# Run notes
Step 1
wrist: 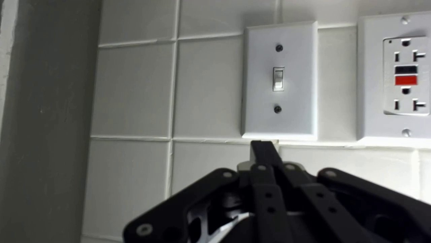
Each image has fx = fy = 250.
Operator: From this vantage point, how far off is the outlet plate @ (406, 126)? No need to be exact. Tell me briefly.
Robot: The outlet plate @ (406, 126) sits about 20 centimetres away.
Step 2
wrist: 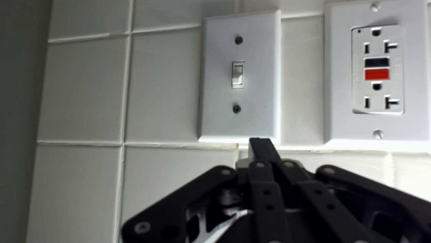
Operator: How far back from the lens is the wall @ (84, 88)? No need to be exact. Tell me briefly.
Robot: 25 centimetres from the camera.
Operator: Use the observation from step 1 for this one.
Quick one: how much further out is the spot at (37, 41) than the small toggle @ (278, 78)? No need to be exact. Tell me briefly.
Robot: The spot at (37, 41) sits 10 centimetres further back.
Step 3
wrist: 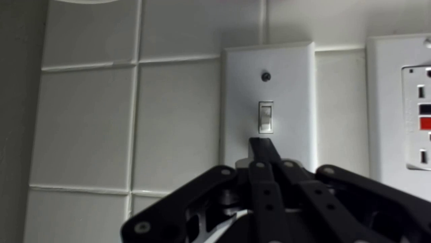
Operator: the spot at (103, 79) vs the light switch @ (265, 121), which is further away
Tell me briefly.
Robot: The spot at (103, 79) lies farther out.
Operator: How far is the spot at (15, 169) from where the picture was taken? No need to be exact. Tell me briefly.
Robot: 24 centimetres.
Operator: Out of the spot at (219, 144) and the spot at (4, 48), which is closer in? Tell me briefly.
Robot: the spot at (219, 144)
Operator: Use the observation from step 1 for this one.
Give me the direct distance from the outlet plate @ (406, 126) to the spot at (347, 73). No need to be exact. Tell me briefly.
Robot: I get 6 centimetres.
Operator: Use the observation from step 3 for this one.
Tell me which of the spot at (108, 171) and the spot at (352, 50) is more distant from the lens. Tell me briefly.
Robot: The spot at (108, 171).
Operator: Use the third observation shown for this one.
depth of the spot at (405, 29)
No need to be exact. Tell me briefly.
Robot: 17 centimetres from the camera.
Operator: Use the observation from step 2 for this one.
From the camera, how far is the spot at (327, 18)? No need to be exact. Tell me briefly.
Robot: Estimated at 20 centimetres.
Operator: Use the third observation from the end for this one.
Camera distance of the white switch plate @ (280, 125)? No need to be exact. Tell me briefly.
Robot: 23 centimetres, roughly.
